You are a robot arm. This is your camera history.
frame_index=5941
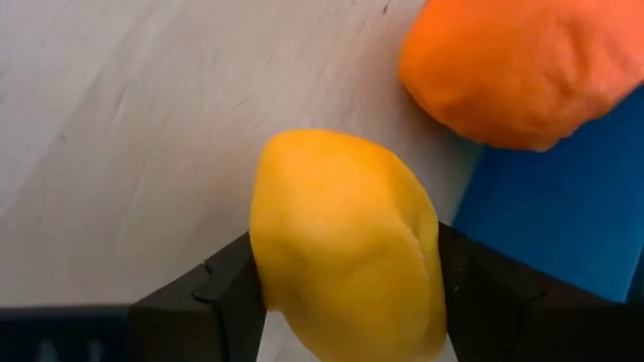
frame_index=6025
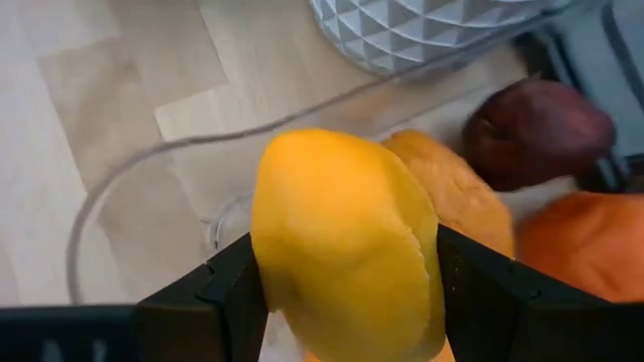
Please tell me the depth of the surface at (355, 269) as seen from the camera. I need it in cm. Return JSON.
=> {"answer_cm": 8}
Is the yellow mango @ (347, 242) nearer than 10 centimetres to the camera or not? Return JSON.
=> {"answer": true}
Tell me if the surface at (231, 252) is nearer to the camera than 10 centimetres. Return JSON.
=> {"answer": true}
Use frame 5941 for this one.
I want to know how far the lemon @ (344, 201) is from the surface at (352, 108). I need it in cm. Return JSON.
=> {"answer_cm": 6}
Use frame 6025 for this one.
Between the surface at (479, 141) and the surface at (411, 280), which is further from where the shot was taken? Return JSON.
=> {"answer": "surface at (479, 141)"}
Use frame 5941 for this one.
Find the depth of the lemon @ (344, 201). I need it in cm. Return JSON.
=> {"answer_cm": 8}
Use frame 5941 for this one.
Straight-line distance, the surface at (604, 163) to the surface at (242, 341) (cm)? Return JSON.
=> {"answer_cm": 11}
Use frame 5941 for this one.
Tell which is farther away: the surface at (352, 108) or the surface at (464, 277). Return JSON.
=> {"answer": "surface at (352, 108)"}
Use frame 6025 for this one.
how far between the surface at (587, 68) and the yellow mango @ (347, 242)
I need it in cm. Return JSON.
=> {"answer_cm": 25}
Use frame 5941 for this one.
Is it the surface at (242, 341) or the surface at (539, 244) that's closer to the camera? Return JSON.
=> {"answer": "surface at (242, 341)"}
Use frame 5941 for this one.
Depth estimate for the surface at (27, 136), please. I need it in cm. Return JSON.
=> {"answer_cm": 9}
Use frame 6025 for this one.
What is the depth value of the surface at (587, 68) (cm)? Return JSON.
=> {"answer_cm": 22}
